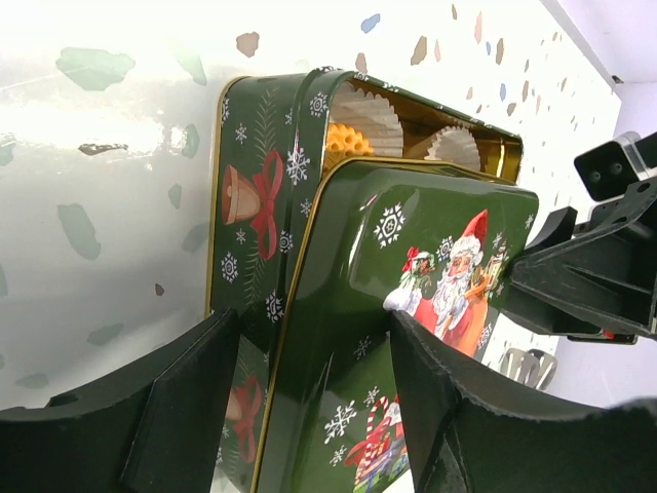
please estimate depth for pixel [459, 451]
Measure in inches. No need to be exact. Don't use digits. Three inches
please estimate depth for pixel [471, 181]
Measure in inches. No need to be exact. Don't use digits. Six inches
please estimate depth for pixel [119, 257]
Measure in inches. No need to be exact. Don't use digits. Five inches
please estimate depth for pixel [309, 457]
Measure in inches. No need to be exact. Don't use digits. Six inches
